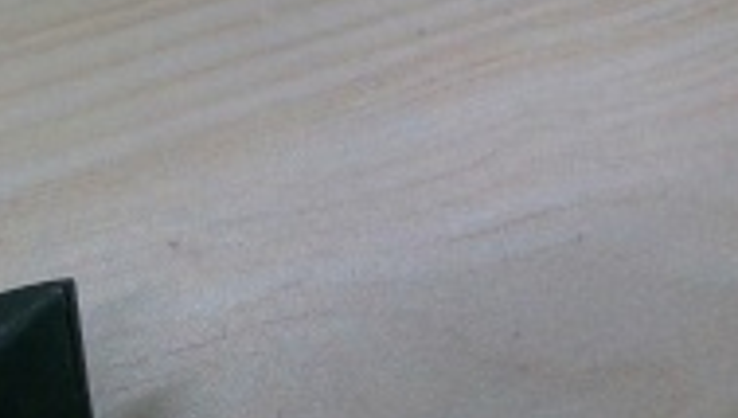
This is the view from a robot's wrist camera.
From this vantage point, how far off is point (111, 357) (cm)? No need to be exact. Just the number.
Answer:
11
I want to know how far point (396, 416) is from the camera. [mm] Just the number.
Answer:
100
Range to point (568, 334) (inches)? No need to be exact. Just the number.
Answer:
4
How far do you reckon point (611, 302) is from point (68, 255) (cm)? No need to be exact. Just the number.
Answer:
7
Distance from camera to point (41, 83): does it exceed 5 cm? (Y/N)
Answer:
Y
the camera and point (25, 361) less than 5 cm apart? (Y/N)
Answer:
N
